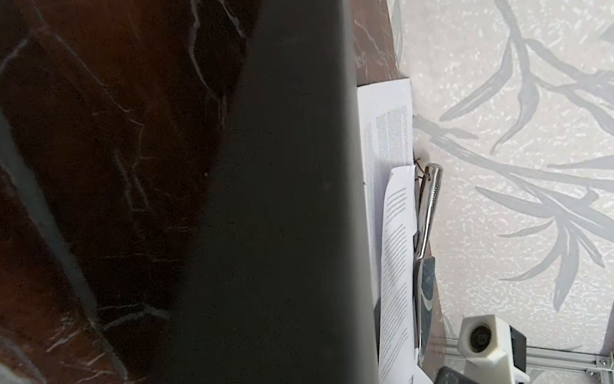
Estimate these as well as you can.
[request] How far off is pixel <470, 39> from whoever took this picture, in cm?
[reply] The depth is 50.7cm.
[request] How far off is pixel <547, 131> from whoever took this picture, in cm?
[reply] The depth is 53.9cm.
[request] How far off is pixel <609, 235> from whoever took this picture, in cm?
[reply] The depth is 60.4cm.
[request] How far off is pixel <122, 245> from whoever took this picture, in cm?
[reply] The depth is 17.1cm.
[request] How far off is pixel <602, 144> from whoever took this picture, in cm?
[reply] The depth is 51.8cm.
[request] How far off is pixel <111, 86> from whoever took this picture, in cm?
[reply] The depth is 17.1cm.
